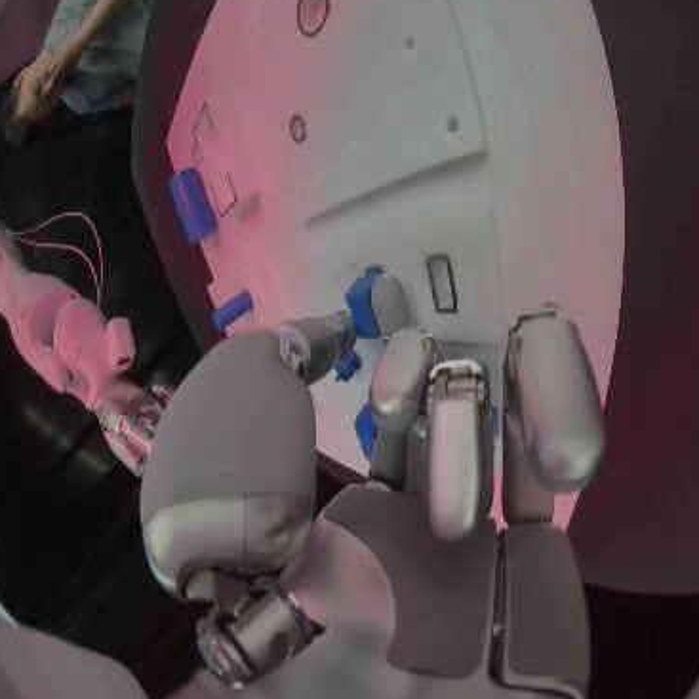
Pixel <303, 267> to the small blue peg seen at <362, 301>, how far? A rough figure will do.
72 millimetres
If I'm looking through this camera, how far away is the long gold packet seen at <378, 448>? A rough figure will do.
no long gold packet in view
